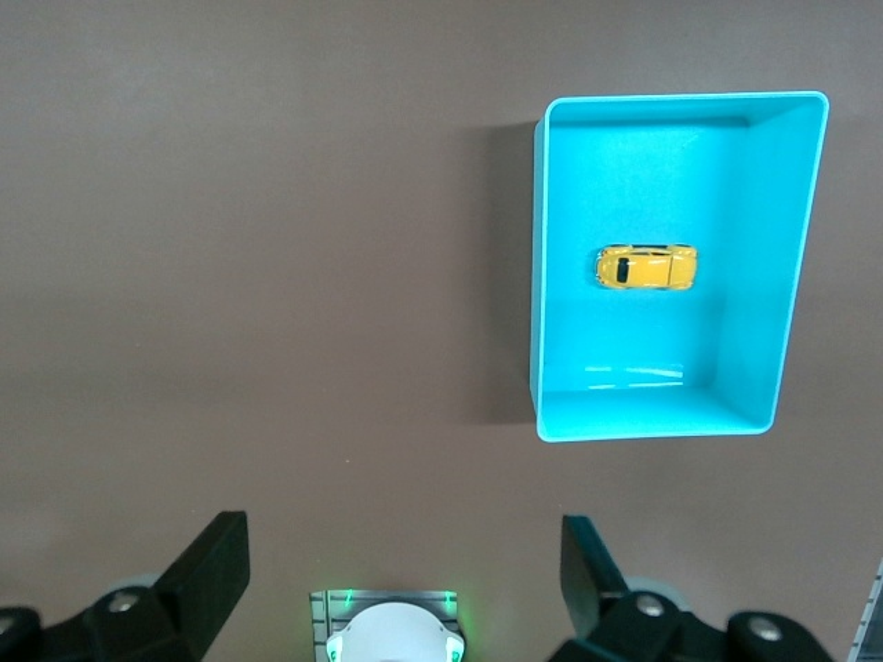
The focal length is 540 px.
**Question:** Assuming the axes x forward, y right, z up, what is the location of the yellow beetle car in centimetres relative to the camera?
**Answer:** 55.5, 22.1, 6.8

